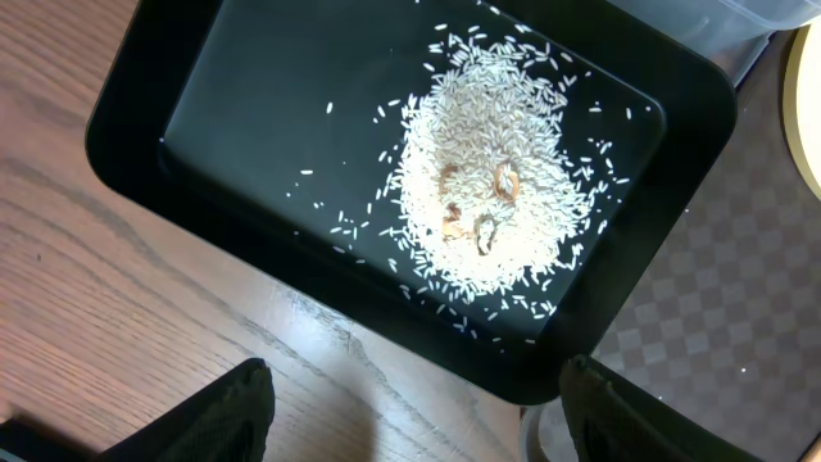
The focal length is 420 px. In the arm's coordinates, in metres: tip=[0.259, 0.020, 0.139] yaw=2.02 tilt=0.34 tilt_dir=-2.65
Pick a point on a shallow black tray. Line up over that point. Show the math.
Shallow black tray: at (207, 164)
Where the gripper would land: (415, 260)
Error right in the picture: about -0.122 m
Error up in the picture: about 0.054 m
Picture right, in the arm's axes = (cos(yaw), sin(yaw)) = (cos(2.02), sin(2.02)) = (-0.434, 0.901)
Picture up, in the arm's axes = (-sin(yaw), cos(yaw)) = (-0.901, -0.434)
Move = error right * picture right + error up * picture up = -0.122 * (-0.434, 0.901) + 0.054 * (-0.901, -0.434) = (0.004, -0.133) m
New position = tip + move = (0.259, 0.020) + (0.004, -0.133) = (0.263, -0.113) m
Length of the move = sqrt(0.004^2 + (-0.133)^2) = 0.133 m
Lined up already (within 0.02 m)? 0.133 >= 0.02, so no
